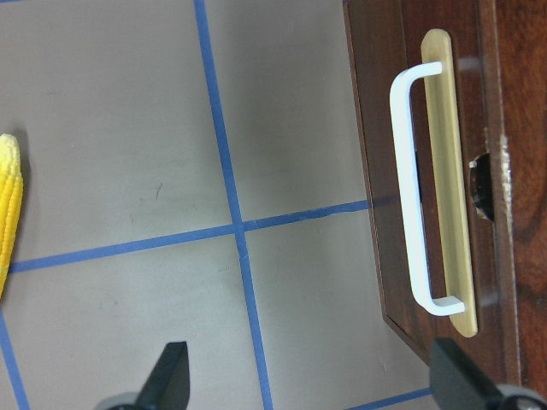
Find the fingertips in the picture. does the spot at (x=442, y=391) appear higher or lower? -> lower
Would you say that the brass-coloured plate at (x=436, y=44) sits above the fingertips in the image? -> yes
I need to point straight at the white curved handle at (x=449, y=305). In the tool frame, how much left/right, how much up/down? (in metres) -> right 0.104 metres and down 0.022 metres
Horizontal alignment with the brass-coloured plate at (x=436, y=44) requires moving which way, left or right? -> right
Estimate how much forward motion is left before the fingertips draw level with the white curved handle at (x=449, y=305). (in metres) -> 0.107 metres
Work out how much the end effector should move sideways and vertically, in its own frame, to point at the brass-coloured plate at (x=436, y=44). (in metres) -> right 0.086 metres and up 0.147 metres
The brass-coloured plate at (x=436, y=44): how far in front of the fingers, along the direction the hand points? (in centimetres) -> 10.2 centimetres
